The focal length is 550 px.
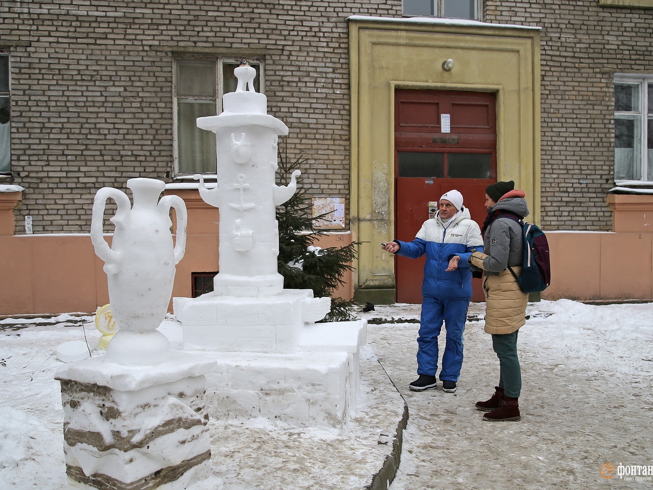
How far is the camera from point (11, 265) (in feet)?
24.8

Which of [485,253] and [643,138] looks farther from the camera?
[643,138]

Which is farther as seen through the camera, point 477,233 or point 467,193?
point 467,193

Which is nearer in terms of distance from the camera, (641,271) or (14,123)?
(14,123)

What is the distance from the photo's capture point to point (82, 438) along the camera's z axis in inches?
91.3

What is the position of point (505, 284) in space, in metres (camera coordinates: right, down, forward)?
(1.25, 0.28, 3.87)

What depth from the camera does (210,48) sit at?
8032mm

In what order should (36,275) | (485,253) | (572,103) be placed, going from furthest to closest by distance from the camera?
1. (572,103)
2. (36,275)
3. (485,253)

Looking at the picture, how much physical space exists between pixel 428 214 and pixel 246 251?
507 cm

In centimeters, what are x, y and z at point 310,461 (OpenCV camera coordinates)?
(-8, 114, 290)

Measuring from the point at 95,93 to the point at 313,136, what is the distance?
10.3ft

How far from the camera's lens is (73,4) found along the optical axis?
768 cm

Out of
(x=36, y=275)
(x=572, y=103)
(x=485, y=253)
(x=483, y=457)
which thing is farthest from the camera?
(x=572, y=103)

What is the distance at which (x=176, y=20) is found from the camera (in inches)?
311

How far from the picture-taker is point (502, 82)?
28.8ft

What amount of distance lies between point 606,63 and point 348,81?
4369 mm

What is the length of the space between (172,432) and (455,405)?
249cm

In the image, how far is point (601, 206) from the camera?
9.09m

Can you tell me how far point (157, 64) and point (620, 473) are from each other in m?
7.38

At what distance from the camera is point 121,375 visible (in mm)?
2252

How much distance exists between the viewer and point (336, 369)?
3405mm

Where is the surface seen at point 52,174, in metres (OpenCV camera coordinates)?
(-3.84, -0.99, 7.69)

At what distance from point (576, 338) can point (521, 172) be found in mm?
3231
